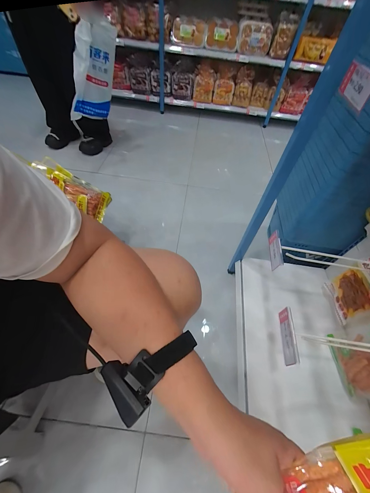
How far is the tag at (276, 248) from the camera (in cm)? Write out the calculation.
Endpoints: (273, 232), (277, 267)
True span: about 8.8 cm
Apparent span = sqrt((277 - 273)^2 + (267 - 232)^2) = 35 px
Focal length: about 200 px
Distance from the camera = focal length * true span / apparent span = 200 * 8.8 / 35 = 50.3 cm
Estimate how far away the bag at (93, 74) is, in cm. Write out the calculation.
Endpoints: (96, 15), (90, 118)
True span: about 48.2 cm
Apparent span = sqrt((96 - 90)^2 + (118 - 15)^2) = 103 px
Distance from the camera = focal length * true span / apparent span = 200 * 48.2 / 103 = 93.6 cm
